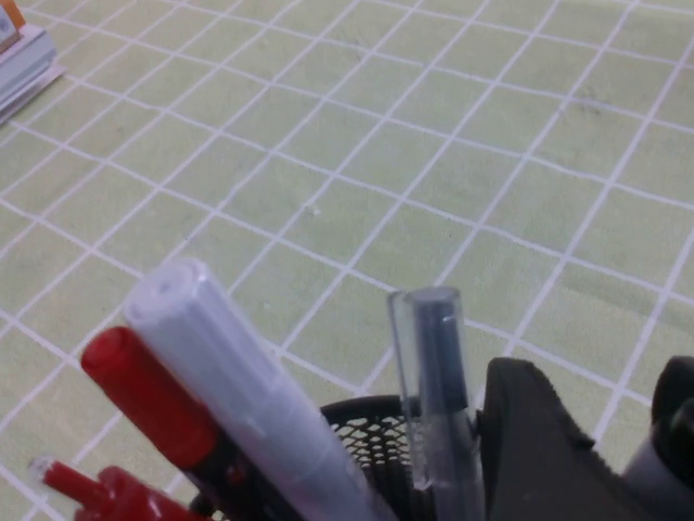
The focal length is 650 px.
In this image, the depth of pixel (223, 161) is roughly 34 cm.
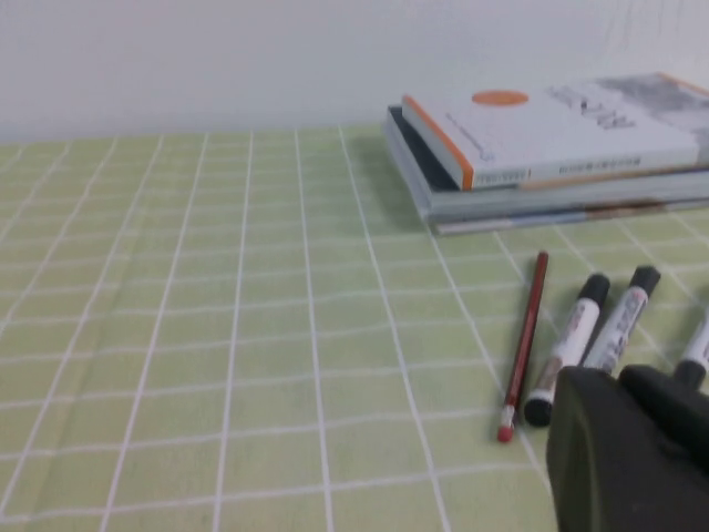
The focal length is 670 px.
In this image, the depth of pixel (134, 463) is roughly 32 cm.
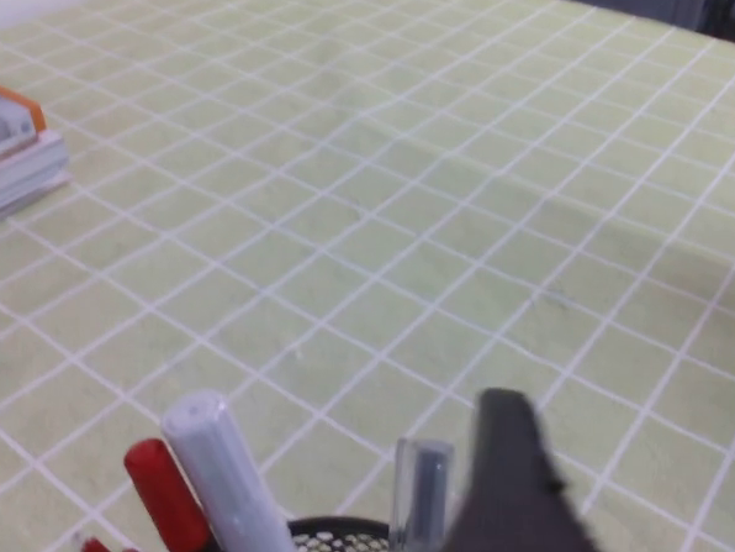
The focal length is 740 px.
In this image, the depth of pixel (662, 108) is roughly 58 cm.
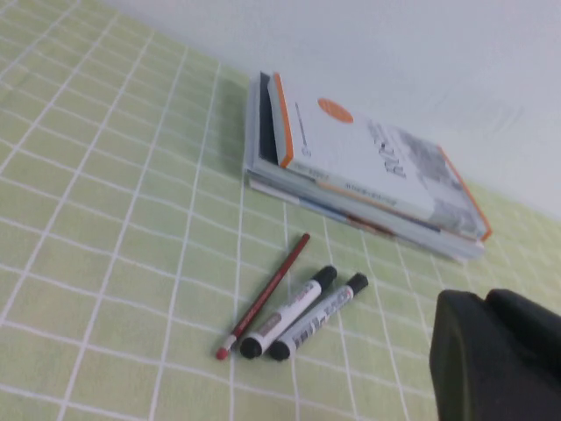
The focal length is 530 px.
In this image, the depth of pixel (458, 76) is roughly 76 cm.
